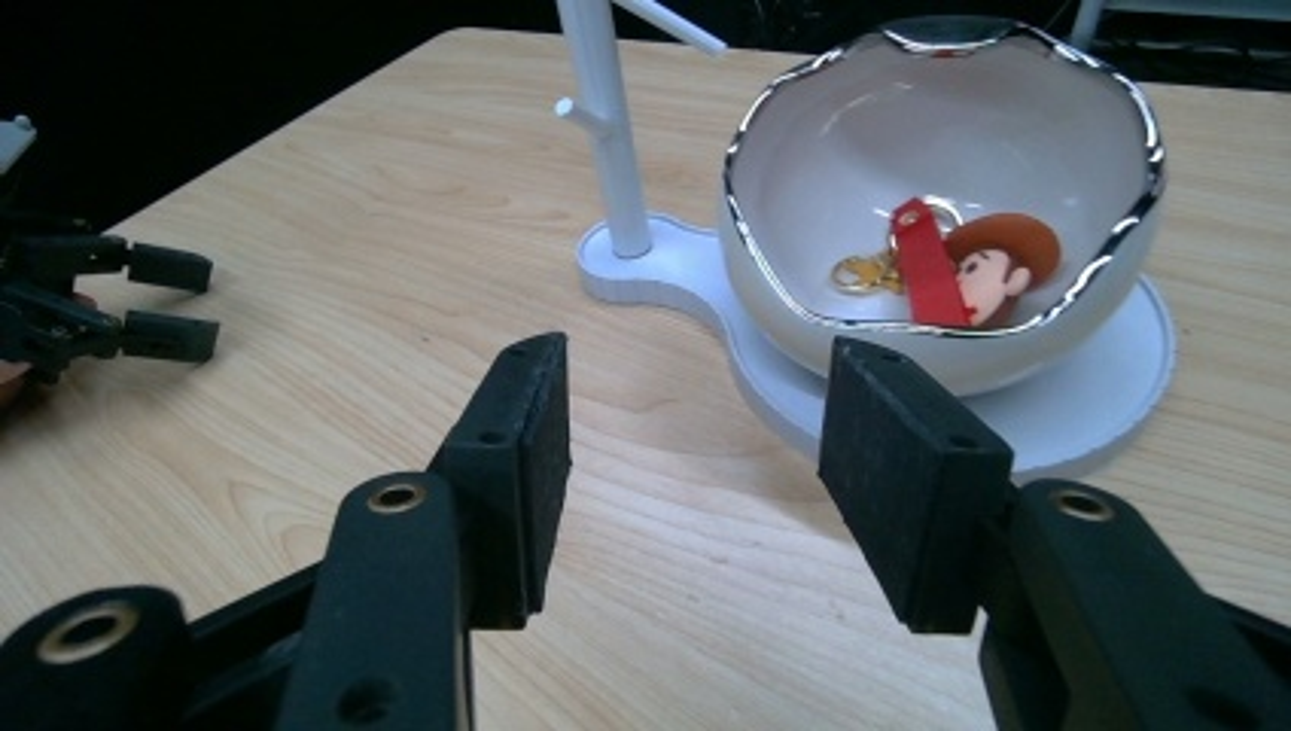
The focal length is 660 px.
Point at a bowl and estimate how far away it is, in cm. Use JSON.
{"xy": [957, 114], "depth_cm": 25.1}
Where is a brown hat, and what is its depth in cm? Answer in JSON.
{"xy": [1009, 233], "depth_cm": 23.3}
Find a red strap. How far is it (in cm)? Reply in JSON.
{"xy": [927, 266], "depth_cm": 24.4}
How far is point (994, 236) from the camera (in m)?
0.24
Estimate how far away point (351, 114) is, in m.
0.56
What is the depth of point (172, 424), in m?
0.32
